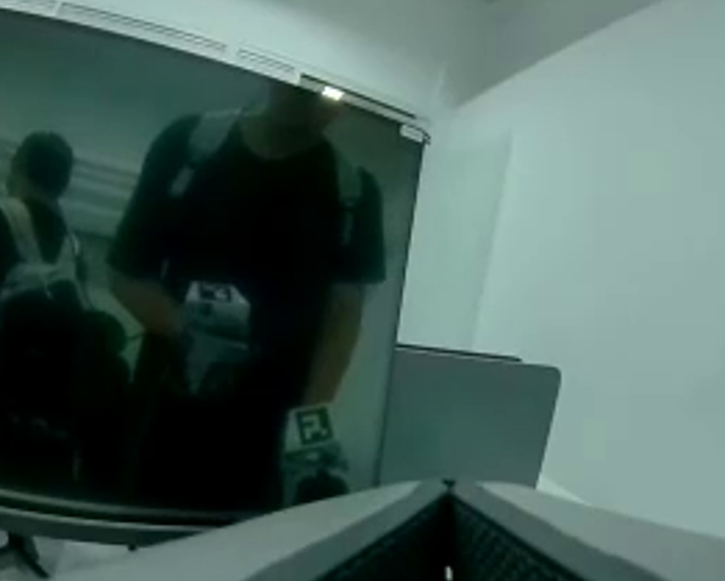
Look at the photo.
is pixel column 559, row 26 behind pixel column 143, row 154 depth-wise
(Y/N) Y.
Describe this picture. A dark, glossy screen reflects people wearing backpack-style straps, with a grey panel and plain pale walls beside it and part of a gripper along the bottom edge.
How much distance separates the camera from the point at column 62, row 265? 0.3m.
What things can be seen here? Dark screen, reflected people, grey panel, pale walls, gripper
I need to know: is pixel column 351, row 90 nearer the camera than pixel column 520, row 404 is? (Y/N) N.
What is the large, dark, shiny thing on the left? It is a glossy screen, like a large display, with reflections on it.
